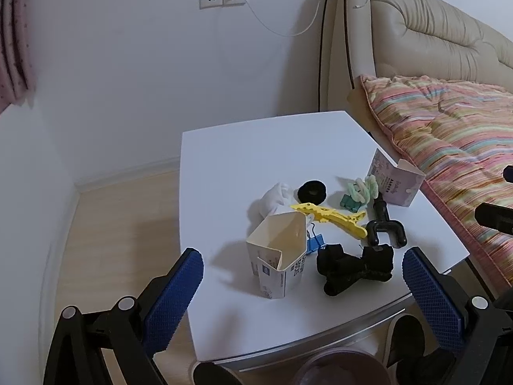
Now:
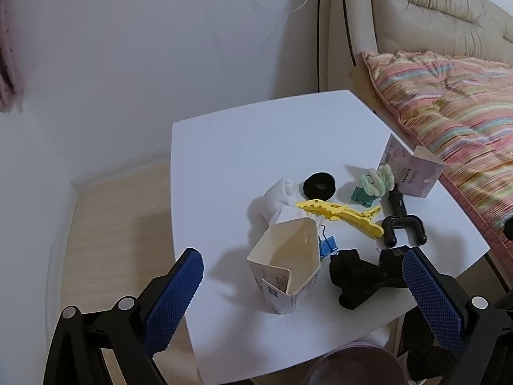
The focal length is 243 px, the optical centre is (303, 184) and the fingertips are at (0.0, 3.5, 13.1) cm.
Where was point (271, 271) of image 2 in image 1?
[265, 253]
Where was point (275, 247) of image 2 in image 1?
[270, 239]
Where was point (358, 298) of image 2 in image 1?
[340, 286]
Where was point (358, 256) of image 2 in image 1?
[342, 250]
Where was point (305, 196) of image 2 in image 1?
[299, 200]
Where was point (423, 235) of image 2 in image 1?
[403, 238]
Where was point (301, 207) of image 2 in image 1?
[295, 209]
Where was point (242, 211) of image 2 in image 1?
[241, 212]
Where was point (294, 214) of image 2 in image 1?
[288, 211]
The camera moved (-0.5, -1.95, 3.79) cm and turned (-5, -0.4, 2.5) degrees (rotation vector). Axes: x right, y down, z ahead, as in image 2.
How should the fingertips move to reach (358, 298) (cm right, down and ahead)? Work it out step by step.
Match in image 1: (340, 286)
Lens distortion: too large to triangulate
Depth ≈ 17.6 cm
Right of the camera ≈ 4.4 cm
Down from the camera ≈ 9.2 cm
Offset = (right, down, depth) − fingertips = (4.4, 9.2, 17.6) − (0.0, 3.5, 13.1) = (4.4, 5.7, 4.5) cm
Is that point where the fingertips would close? no
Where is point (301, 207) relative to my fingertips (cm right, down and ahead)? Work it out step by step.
Match in image 1: (295, 209)
Lens distortion: small
With the camera's turn undone = (295, 209) rotated by (5, 0.4, -2.5) degrees = (297, 188)
Shift in y = 188 − 207 = -19 px
Pixels from centre = 188 − 184 = 4 px
Depth = (focal length × move down − pixels from centre × move ahead) ÷ shift = (243 × (-1.95) − 4 × 3.79) ÷ (-19) = (-473.85 − 15.16) ÷ (-19) = -489.01 ÷ (-19) = 25.7 cm
Right of the camera = (x − centre x) × depth ÷ focal length = (301 − 303) × 25.7 ÷ 243 = -0.2 cm
Down from the camera = (y − centre y) × depth ÷ focal length = (207 − 184) × 25.7 ÷ 243 = 2.4 cm
Offset = (right, down, depth) − fingertips = (-0.2, 2.4, 25.7) − (0.0, 3.5, 13.1) = (-0.2, -1.1, 12.6) cm
Is that point where the fingertips would close? no
